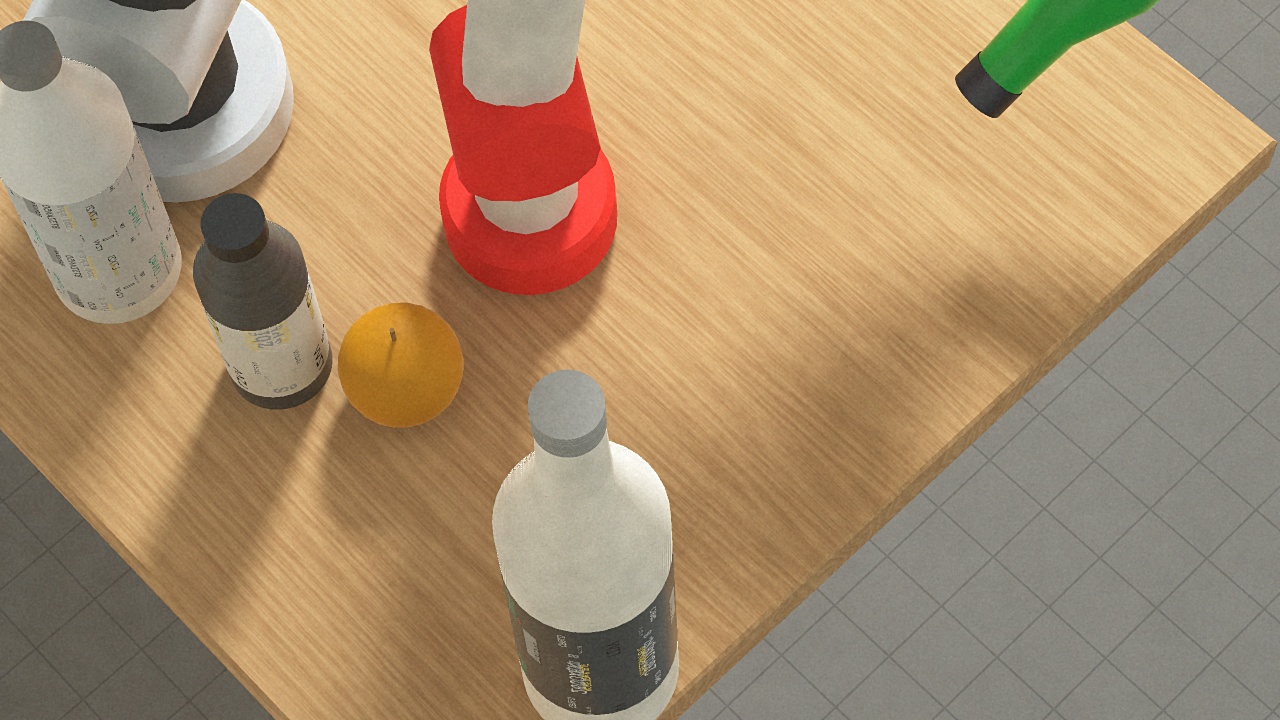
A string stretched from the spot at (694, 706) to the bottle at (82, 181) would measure 0.84m.
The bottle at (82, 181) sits 1.30m from the camera.
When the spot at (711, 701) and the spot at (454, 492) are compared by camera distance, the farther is the spot at (711, 701).
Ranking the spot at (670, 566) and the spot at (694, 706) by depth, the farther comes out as the spot at (694, 706).
